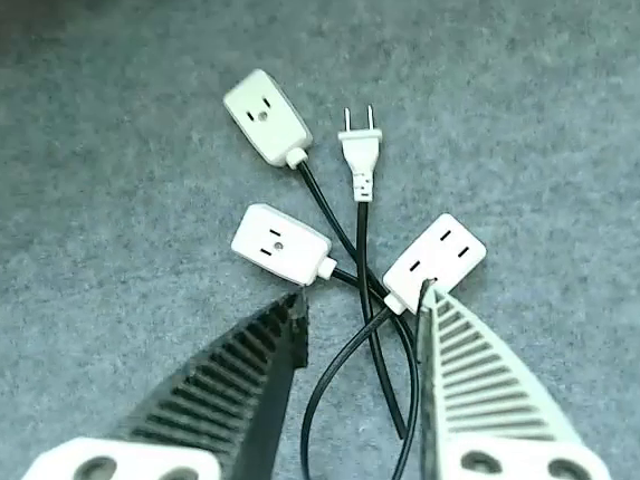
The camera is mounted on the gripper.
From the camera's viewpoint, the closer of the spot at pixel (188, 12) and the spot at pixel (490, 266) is the spot at pixel (490, 266).
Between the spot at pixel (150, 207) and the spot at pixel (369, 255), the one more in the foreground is the spot at pixel (369, 255).
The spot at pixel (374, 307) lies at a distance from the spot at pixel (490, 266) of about 6cm.
